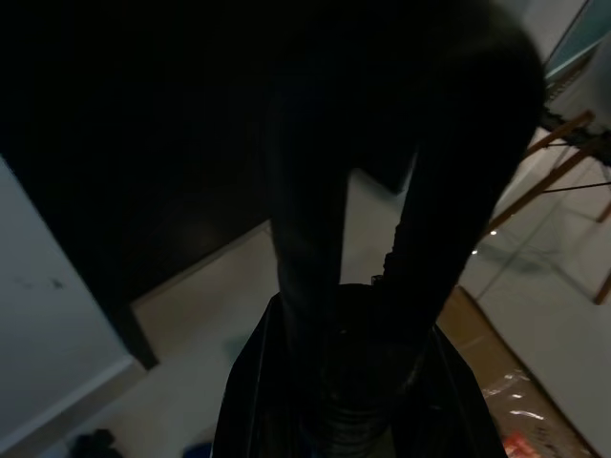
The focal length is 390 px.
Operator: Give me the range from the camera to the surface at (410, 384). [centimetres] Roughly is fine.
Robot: 7 centimetres
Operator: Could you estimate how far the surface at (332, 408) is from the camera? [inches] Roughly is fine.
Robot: 3 inches
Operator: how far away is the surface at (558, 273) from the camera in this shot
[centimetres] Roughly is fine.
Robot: 102 centimetres
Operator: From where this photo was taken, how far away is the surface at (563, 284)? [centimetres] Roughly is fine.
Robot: 100 centimetres
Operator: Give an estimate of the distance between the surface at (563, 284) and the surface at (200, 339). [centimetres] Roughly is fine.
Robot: 91 centimetres
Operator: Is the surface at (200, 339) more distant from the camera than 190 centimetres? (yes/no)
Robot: No
